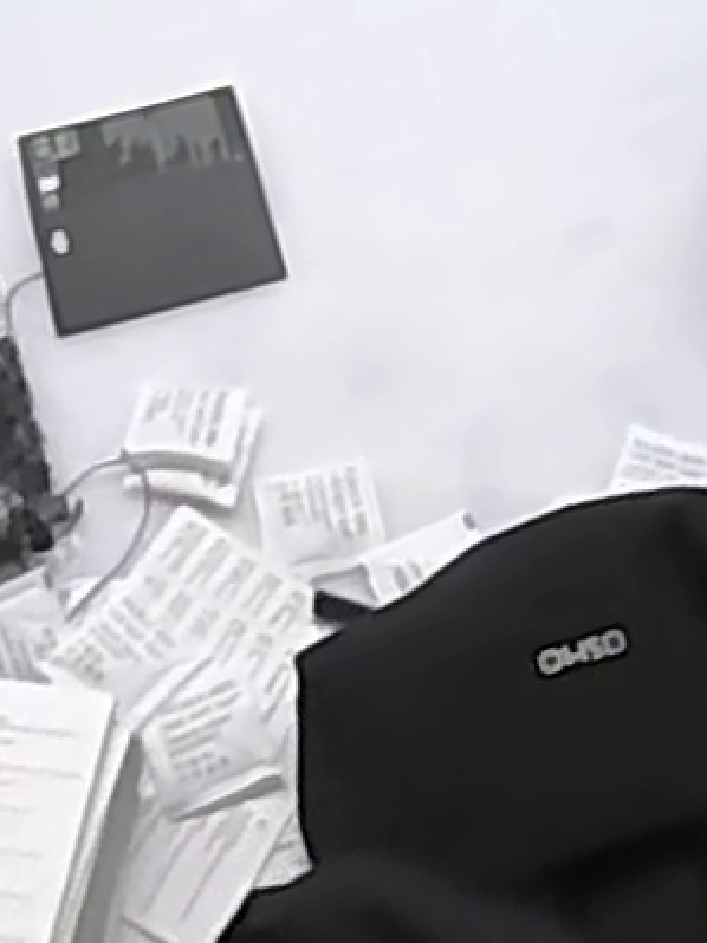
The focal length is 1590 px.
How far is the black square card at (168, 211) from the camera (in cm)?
61.5
